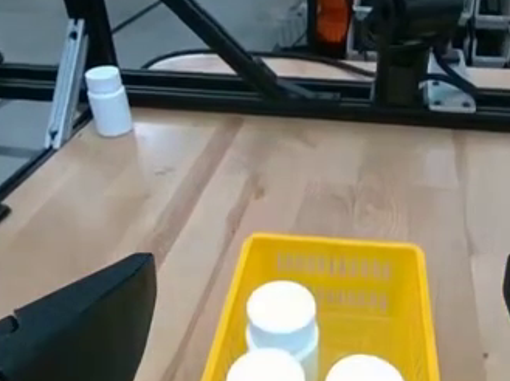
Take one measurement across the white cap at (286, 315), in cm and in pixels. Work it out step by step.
True span ≈ 3.4 cm
Opposite edges: (247, 315), (315, 315)
Span in pixels = 315 − 247 = 68 px
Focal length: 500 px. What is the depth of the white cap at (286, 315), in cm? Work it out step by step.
Depth = focal length × true span / span in pixels = 500 × 3.4 / 68 = 25.0 cm
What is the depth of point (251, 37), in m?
2.997
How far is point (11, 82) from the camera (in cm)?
66.5
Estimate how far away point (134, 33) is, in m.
3.173
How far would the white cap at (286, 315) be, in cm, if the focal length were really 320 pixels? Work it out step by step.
Depth = focal length × true span / span in pixels = 320 × 3.4 / 68 = 16.0 cm
